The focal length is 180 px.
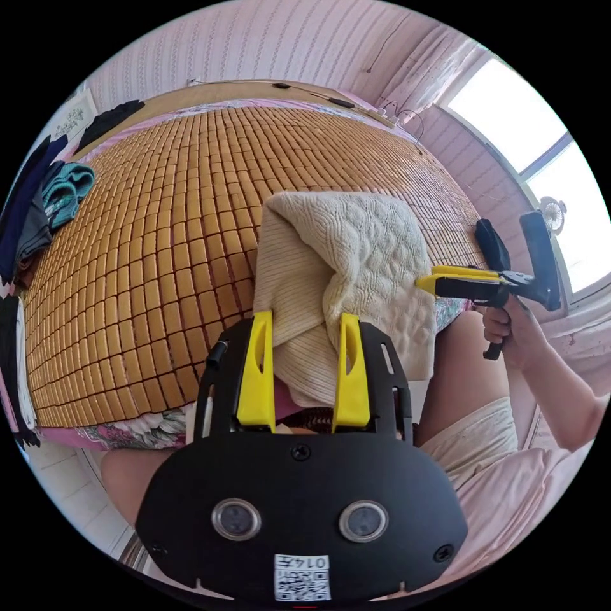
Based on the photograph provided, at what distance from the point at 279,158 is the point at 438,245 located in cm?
46.4

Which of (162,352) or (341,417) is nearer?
(341,417)

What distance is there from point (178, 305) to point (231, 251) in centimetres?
10.7

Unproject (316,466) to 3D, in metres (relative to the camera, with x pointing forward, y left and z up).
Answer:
(0.042, -0.003, -0.046)

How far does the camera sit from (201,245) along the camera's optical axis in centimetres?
23.0

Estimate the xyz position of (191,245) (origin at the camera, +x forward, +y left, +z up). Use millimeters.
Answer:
(226, 173, 99)

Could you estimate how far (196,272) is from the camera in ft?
0.723

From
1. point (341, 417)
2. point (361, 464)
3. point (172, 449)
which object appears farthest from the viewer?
point (172, 449)

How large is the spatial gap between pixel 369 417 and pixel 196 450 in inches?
2.56

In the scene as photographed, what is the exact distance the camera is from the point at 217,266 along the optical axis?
0.748 ft

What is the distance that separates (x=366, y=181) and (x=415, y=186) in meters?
0.278

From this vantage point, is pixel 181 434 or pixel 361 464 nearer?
pixel 361 464

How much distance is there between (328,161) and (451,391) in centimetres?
63.4

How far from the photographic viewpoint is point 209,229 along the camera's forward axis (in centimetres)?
23.9

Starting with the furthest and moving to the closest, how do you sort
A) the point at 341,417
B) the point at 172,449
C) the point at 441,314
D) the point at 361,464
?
the point at 441,314 > the point at 172,449 > the point at 341,417 > the point at 361,464

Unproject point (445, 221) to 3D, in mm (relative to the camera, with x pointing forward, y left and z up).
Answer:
(469, -485, 316)

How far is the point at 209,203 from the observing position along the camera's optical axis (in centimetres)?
25.1

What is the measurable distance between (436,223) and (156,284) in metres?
0.703

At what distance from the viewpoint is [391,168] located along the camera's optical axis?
46.5 cm

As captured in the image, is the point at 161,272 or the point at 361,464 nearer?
the point at 361,464

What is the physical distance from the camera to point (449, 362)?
35.1cm

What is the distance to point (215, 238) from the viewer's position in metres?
0.238

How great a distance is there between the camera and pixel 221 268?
0.751 feet
